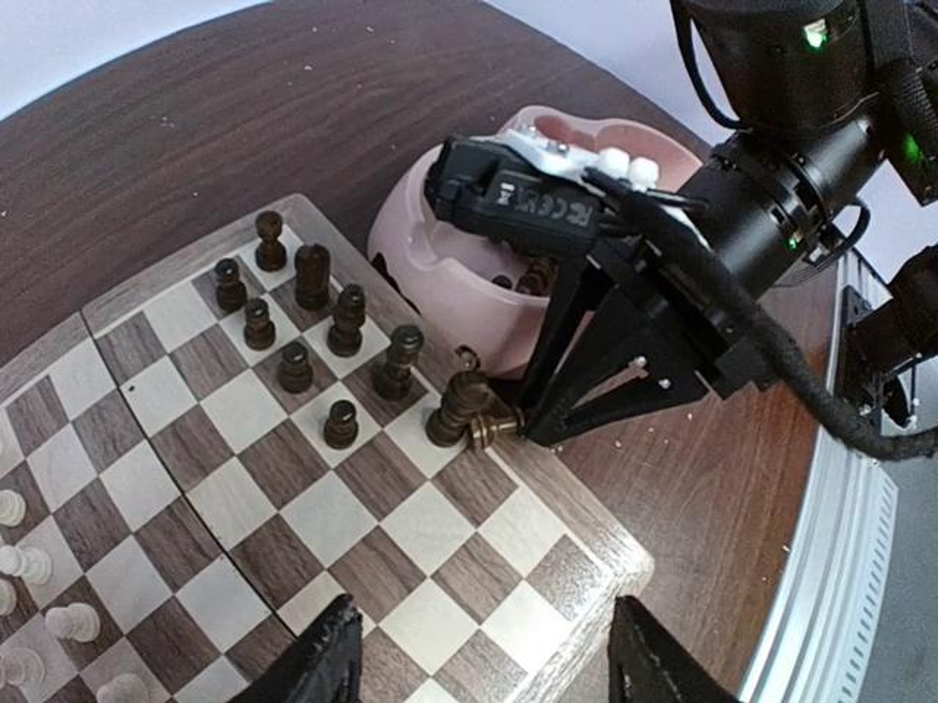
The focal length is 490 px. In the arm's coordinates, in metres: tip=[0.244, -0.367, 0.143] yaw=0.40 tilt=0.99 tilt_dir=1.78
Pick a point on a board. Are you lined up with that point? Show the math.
Board: at (484, 564)
Going straight down, the gripper lands at: (413, 624)
Error right in the image ≈ 0.030 m
Error up in the image ≈ 0.027 m
Image right, in the arm's axes = (cos(yaw), sin(yaw)) = (cos(0.40), sin(0.40)) = (0.921, 0.389)
Image up, in the arm's axes = (-sin(yaw), cos(yaw)) = (-0.389, 0.921)
Move = error right * image right + error up * image up = 0.030 * (0.921, 0.389) + 0.027 * (-0.389, 0.921) = (0.017, 0.037) m
Target = tip + move = (0.244, -0.367) + (0.017, 0.037) = (0.261, -0.330) m
Distance to move = sqrt(0.017^2 + 0.037^2) = 0.041 m
Lined up (within 0.02 m)? 0.041 >= 0.02, so no
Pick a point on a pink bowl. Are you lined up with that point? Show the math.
Pink bowl: at (444, 267)
Going straight down, the gripper lands at: (413, 624)
Error right in the image ≈ 0.001 m
Error up in the image ≈ 0.161 m
Image right, in the arm's axes = (cos(yaw), sin(yaw)) = (cos(0.40), sin(0.40)) = (0.921, 0.389)
Image up, in the arm's axes = (-sin(yaw), cos(yaw)) = (-0.389, 0.921)
Move = error right * image right + error up * image up = 0.001 * (0.921, 0.389) + 0.161 * (-0.389, 0.921) = (-0.062, 0.149) m
Target = tip + move = (0.244, -0.367) + (-0.062, 0.149) = (0.182, -0.218) m
Distance to move = sqrt((-0.062)^2 + 0.149^2) = 0.161 m
Lined up (within 0.02 m)? 0.161 >= 0.02, so no
